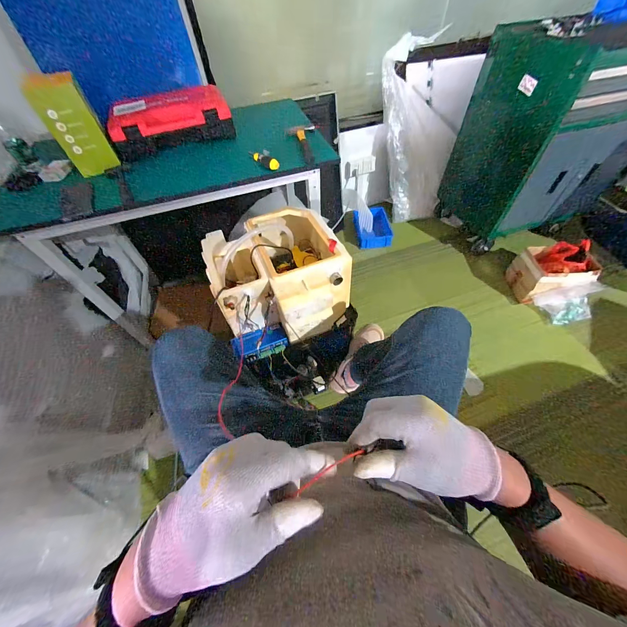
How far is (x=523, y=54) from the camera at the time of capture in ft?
3.42

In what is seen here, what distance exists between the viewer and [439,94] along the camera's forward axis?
144.1 cm

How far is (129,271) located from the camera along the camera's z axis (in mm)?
1277

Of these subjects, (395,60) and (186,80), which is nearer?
(186,80)

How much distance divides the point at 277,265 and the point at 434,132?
4.289 ft

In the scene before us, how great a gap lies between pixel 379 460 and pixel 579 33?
1.62 m

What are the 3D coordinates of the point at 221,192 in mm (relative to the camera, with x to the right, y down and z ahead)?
(-267, -351, 784)

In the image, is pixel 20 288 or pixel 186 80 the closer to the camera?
pixel 20 288

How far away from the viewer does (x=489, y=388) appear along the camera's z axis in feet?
4.21

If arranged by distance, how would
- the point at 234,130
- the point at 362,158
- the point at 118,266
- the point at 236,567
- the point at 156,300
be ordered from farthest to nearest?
the point at 362,158 → the point at 156,300 → the point at 118,266 → the point at 234,130 → the point at 236,567

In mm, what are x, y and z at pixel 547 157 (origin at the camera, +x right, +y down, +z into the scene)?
(1145, -766, 1322)

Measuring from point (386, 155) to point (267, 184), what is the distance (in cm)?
106.3

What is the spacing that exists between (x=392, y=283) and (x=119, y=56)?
1325 mm

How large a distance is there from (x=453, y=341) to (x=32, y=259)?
1155 millimetres

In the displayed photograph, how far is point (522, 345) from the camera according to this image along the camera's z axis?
4.349 feet

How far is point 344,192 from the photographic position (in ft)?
5.38

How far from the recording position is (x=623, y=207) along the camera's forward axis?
1.49 m

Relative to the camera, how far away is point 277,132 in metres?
0.95

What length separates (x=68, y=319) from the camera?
91.5cm

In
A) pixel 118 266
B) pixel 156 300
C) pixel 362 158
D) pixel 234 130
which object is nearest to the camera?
pixel 234 130

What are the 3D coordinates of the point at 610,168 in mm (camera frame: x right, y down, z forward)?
(1453, -711, 1320)

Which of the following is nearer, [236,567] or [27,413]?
[236,567]

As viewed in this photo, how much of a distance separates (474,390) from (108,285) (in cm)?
161.0
